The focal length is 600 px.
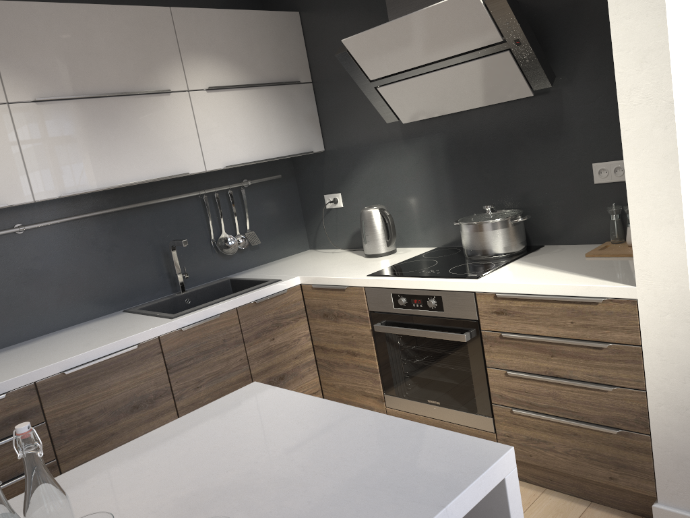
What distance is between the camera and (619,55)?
1.73 m

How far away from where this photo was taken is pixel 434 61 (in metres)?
2.57

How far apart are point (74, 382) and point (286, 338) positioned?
3.37 ft

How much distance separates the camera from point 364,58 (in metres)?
2.74

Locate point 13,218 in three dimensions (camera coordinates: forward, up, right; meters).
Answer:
(2.68, 0.18, -1.49)

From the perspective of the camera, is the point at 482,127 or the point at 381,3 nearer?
the point at 482,127

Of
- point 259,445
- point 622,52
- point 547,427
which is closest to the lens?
point 259,445

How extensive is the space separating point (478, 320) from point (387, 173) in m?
1.19

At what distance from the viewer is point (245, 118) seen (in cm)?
316

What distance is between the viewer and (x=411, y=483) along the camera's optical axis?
40.1 inches

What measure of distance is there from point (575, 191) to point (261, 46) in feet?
5.95

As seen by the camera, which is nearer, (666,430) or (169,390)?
(666,430)

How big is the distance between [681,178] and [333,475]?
4.31 ft

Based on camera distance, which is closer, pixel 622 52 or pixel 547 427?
pixel 622 52

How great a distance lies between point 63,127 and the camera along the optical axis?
2.53 m

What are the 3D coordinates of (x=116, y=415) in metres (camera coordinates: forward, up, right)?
(2.40, -0.63, -0.92)

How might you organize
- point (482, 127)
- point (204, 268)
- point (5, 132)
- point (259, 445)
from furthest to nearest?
point (204, 268)
point (482, 127)
point (5, 132)
point (259, 445)

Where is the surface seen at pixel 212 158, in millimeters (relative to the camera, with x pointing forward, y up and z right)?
(3026, 510, -670)

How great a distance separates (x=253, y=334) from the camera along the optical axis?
286 cm

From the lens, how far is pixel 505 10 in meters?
2.22

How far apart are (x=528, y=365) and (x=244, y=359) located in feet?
4.29

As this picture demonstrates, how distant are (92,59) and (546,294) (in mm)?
2126

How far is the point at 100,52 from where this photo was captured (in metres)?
2.64
